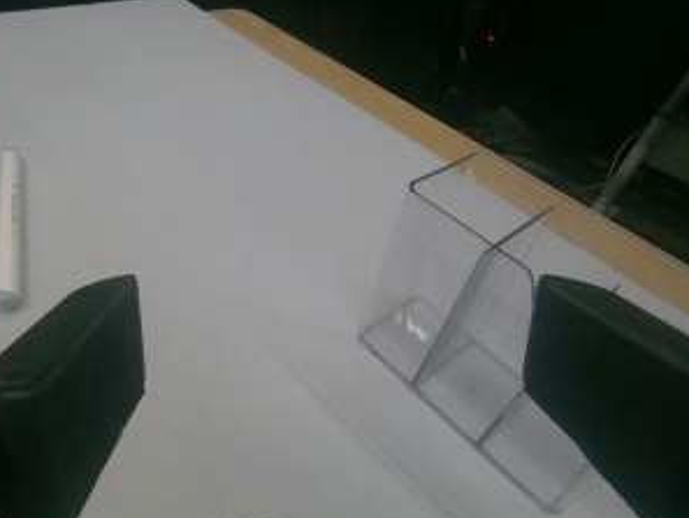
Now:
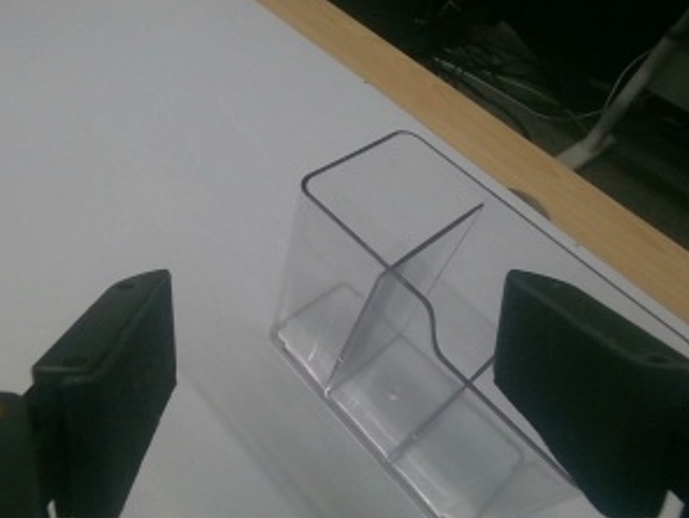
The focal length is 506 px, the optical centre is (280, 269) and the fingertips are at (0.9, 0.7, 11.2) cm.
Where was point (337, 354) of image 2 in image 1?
[423, 353]
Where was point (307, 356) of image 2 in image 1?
[392, 356]
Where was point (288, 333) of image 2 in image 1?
[374, 337]
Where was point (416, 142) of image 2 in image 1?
[493, 160]
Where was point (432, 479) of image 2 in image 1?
[519, 460]
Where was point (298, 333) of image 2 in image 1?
[382, 337]
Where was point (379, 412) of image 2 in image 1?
[462, 402]
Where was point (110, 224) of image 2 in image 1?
[208, 245]
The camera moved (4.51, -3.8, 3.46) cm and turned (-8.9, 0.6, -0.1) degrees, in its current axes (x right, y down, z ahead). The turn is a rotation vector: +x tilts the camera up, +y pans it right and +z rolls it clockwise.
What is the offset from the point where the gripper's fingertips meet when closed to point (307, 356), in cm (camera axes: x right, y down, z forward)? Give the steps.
Match in image 1: (392, 356)
Lens distortion: small
With the camera's turn undone = (392, 356) rotated by (8.9, -0.6, 0.1) degrees = (385, 277)
Disparity in y = 277 − 356 = -79 px
Pixels from centre = 277 − 269 = 8 px
Depth = (focal length × move down − pixels from centre × move ahead) ÷ disparity = (506 × (-3.8) − 8 × 3.46) ÷ (-79) = (-1922.8 − 27.68) ÷ (-79) = -1950.48 ÷ (-79) = 24.7 cm
Right of the camera = (x − centre x) × depth ÷ focal length = (307 − 280) × 24.7 ÷ 506 = 1.3 cm
Down from the camera = (y − centre y) × depth ÷ focal length = (356 − 269) × 24.7 ÷ 506 = 4.2 cm
Offset = (right, down, depth) − fingertips = (1.3, 4.2, 24.7) − (0.9, 0.7, 11.2) = (0.4, 3.5, 13.5) cm
Between the fingers? no
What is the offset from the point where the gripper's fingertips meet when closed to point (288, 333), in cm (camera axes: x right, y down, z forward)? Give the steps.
Match in image 1: (374, 337)
Lens distortion: small
With the camera's turn undone = (374, 337) rotated by (8.9, -0.6, 0.1) degrees = (368, 258)
Disparity in x = 368 − 288 = 80 px
Pixels from centre = 368 − 280 = 88 px
Depth = (focal length × move right − pixels from centre × move ahead) ÷ disparity = (506 × 4.51 − 88 × 3.46) ÷ 80 = (2282.06 − 304.48) ÷ 80 = 1977.58 ÷ 80 = 24.7 cm
Right of the camera = (x − centre x) × depth ÷ focal length = (288 − 280) × 24.7 ÷ 506 = 0.4 cm
Down from the camera = (y − centre y) × depth ÷ focal length = (333 − 269) × 24.7 ÷ 506 = 3.1 cm
Offset = (right, down, depth) − fingertips = (0.4, 3.1, 24.7) − (0.9, 0.7, 11.2) = (-0.5, 2.4, 13.5) cm
Between the fingers? no
